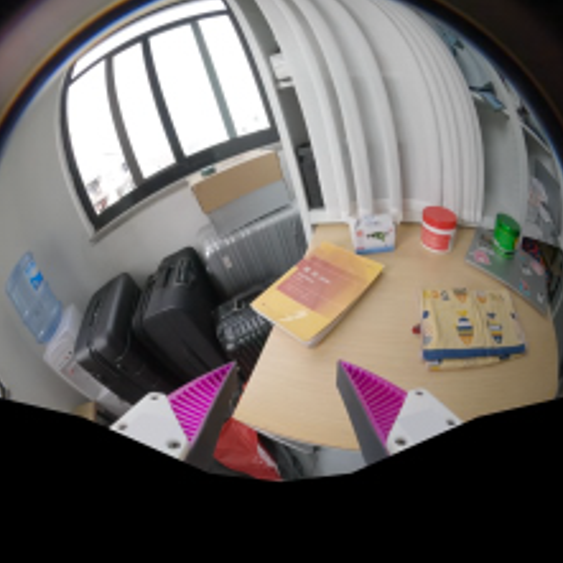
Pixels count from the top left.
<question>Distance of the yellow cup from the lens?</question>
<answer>I can't see the yellow cup here.</answer>
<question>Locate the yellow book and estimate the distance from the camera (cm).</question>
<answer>314,294, 42.2 cm</answer>
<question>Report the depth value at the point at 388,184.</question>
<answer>about 45.5 cm</answer>
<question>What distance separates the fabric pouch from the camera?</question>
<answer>about 28.1 cm</answer>
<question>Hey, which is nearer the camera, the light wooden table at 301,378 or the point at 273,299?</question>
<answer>the light wooden table at 301,378</answer>
